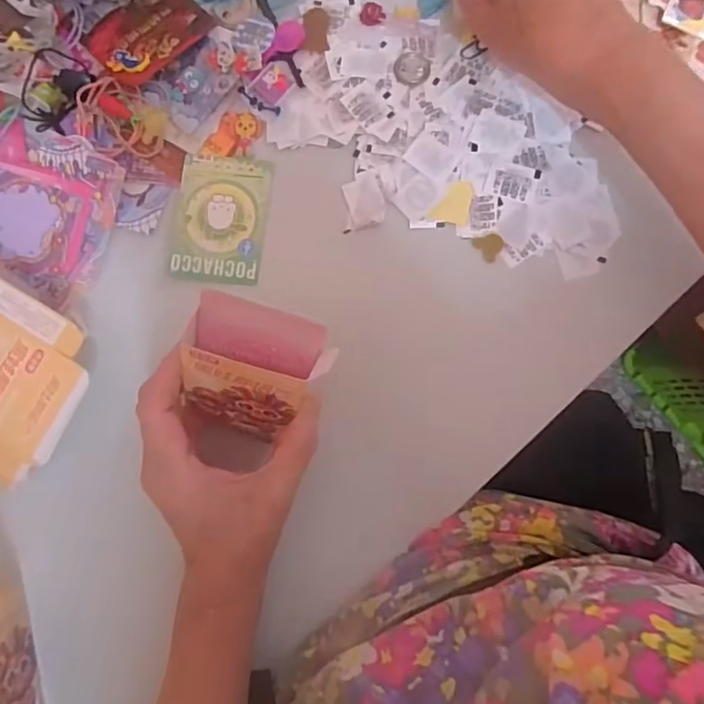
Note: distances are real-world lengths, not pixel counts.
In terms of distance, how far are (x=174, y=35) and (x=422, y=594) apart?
1.266ft

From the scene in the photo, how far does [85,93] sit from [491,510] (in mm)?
379

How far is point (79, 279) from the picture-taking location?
1.189 feet

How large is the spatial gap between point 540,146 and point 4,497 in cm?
41.1

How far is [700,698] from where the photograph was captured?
0.21 m

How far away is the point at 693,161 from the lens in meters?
0.27

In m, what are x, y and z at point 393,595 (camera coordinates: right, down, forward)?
(0.021, 0.132, 0.331)

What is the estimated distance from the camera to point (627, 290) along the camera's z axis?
360mm

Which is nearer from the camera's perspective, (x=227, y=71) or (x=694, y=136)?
(x=694, y=136)

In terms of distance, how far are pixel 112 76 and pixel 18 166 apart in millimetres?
90

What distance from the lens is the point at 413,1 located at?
361mm

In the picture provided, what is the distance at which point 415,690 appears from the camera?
11.21 inches

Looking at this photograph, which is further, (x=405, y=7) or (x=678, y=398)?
(x=678, y=398)

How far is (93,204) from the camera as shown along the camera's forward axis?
357mm

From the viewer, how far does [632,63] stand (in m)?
0.27

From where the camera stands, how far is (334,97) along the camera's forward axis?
1.161 ft

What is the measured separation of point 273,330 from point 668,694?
0.20m

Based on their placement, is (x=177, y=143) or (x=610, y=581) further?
(x=177, y=143)

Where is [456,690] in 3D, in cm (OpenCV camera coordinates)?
(4.5, 15.0, 27.8)

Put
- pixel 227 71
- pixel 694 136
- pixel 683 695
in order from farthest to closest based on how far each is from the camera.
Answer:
pixel 227 71, pixel 694 136, pixel 683 695

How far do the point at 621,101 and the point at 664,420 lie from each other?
84.1 cm

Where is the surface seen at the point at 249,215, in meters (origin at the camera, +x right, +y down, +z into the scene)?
(-0.070, -0.094, 0.363)

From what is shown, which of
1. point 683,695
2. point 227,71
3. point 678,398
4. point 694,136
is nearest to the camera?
point 683,695
